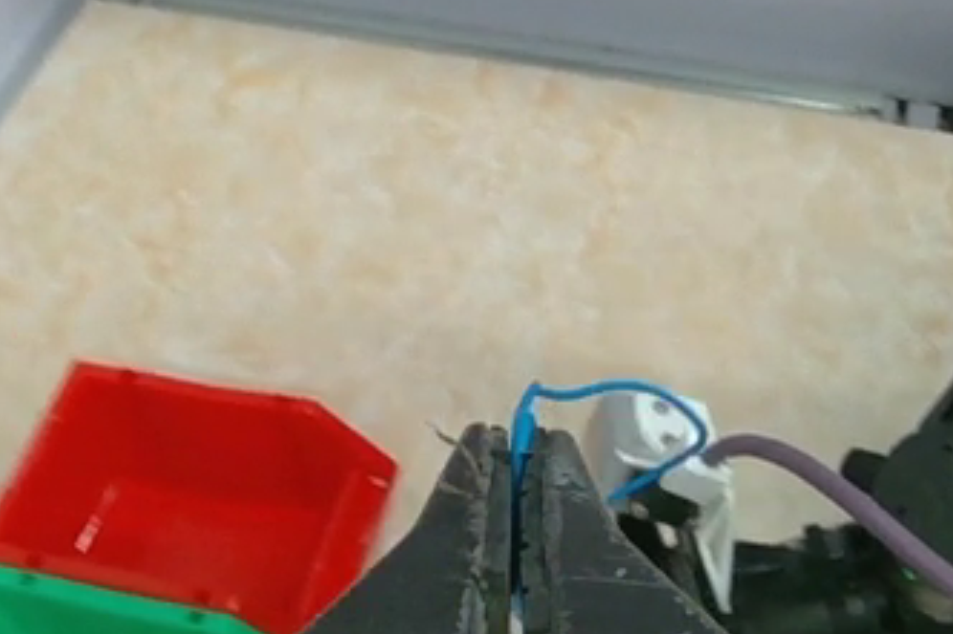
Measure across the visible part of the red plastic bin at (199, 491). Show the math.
Physical span ≈ 18.2 cm
Opposite edges: (31, 448), (371, 541)
Span in the image = sqrt((371 - 31)^2 + (541 - 448)^2) = 352 px
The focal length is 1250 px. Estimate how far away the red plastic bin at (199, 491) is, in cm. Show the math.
Distance = focal length * physical span / span in the image = 1250 * 18.2 / 352 = 64.6 cm
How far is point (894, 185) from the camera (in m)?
0.825
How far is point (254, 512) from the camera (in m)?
0.699
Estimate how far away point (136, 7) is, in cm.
98.1
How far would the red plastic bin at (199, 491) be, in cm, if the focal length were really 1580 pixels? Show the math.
Distance = focal length * physical span / span in the image = 1580 * 18.2 / 352 = 81.7 cm
